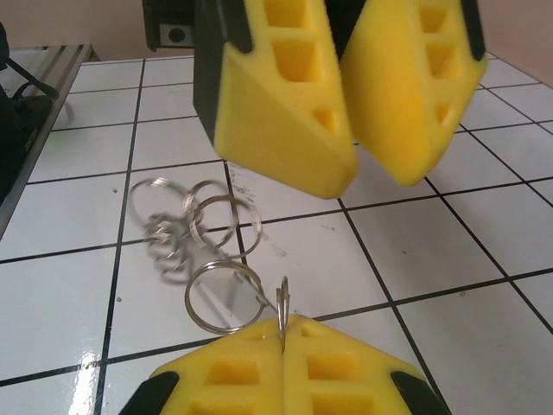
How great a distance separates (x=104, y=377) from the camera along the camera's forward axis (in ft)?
0.687

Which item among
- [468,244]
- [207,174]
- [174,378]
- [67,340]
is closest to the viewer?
[174,378]

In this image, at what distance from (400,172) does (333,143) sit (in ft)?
0.097

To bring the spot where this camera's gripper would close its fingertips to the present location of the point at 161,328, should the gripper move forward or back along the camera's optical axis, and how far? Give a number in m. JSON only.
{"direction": "forward", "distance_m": 0.140}

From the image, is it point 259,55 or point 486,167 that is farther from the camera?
point 486,167

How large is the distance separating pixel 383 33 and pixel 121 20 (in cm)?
64.3

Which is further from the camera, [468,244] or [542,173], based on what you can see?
[542,173]

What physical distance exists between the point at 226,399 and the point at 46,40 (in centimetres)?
73.9

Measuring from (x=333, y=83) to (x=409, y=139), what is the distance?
2.8 centimetres

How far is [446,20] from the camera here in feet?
0.302

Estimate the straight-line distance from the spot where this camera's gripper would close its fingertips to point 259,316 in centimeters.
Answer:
15.2

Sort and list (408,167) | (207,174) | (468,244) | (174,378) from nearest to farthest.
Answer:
(174,378)
(408,167)
(468,244)
(207,174)

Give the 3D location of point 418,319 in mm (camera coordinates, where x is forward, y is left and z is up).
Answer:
(241, -101, -77)

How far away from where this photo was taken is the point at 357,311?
245 millimetres

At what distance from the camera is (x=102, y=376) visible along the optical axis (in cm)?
21.0

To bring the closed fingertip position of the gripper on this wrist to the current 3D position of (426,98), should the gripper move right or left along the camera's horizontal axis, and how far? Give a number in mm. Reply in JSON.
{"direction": "right", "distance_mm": 35}

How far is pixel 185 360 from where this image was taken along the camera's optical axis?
68mm

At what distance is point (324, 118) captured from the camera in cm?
7.8

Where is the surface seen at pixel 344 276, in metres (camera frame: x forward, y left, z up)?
(0.266, -0.053, -0.051)

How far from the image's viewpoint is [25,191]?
329 millimetres

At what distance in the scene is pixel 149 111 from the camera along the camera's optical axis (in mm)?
440

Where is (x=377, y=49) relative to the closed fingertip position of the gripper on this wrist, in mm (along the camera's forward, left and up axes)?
(5, -27, 81)

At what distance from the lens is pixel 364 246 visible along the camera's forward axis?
11.32 inches

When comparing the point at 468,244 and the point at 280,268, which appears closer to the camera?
the point at 280,268

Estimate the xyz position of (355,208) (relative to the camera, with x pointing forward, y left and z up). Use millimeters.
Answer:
(320, -74, 2)

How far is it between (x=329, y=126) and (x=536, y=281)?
0.277 m

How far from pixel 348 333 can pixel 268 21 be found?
20.7 centimetres
